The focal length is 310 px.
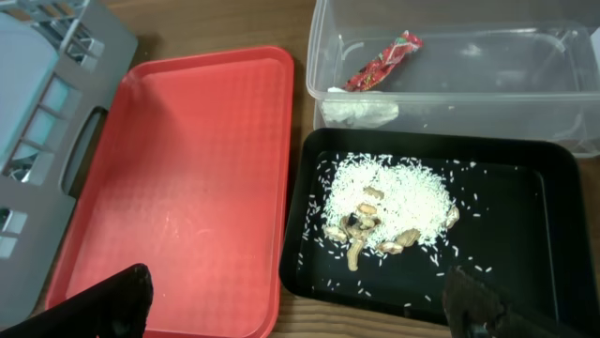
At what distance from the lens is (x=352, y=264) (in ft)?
1.069

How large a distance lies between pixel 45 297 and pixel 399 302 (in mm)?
438

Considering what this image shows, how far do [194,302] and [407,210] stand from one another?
26.4 centimetres

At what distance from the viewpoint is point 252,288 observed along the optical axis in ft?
1.122

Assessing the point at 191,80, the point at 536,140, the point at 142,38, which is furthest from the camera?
the point at 142,38

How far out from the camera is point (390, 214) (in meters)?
0.337

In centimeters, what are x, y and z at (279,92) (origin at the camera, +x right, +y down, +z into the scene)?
(-2.5, -10.9, 43.9)

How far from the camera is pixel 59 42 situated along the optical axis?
0.547 metres

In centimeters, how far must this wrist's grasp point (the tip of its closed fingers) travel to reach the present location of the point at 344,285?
25.0

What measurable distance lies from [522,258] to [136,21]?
714mm

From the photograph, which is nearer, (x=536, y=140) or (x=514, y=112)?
(x=514, y=112)

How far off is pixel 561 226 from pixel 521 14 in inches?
10.05

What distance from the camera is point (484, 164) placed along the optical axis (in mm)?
340

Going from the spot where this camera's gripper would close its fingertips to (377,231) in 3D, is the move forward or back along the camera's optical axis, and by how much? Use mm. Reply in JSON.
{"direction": "forward", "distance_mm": 240}

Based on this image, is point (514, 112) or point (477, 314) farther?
point (514, 112)

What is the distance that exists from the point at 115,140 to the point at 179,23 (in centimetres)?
24.5

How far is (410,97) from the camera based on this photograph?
0.281m

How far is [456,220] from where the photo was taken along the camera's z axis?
0.321 metres

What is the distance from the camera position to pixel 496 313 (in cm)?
7.0

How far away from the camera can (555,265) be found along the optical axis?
0.944ft

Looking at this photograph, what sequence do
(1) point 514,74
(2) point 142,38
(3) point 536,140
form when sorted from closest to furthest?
1. (3) point 536,140
2. (1) point 514,74
3. (2) point 142,38

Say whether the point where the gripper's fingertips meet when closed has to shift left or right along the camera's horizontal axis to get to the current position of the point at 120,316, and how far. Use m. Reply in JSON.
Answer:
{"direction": "left", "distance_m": 0.046}

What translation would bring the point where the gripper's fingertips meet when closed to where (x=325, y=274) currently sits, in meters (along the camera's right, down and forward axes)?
(0.031, 0.081, 0.236)

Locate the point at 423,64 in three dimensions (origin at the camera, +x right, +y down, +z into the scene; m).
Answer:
(0.169, -0.139, 0.404)

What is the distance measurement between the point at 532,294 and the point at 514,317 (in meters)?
0.294

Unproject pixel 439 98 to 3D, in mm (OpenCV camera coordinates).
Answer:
(130, -64, 276)

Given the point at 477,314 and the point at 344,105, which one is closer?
the point at 477,314
